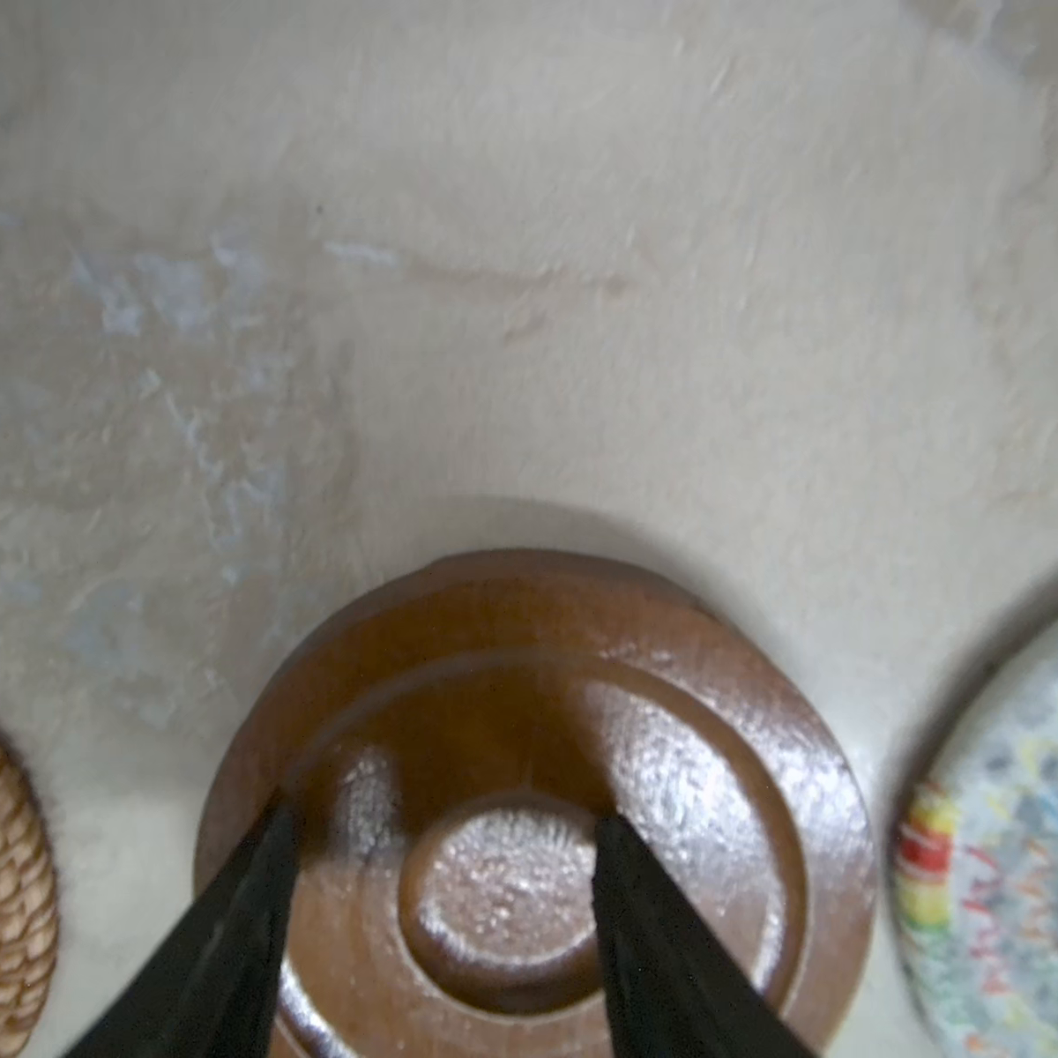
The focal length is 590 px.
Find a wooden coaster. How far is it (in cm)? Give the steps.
Position in the image: (525, 692)
Edge pixels: (203, 816), (857, 791)
Size in the image = √((857 - 203)² + (816 - 791)²) = 654 px
Physical size ≈ 9.9 cm
Distance from the camera = focal length · physical size / size in the image = 590 · 9.9 / 654 = 8.9 cm
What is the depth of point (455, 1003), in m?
0.09
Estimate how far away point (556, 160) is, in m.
0.08
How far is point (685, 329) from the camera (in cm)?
8.3
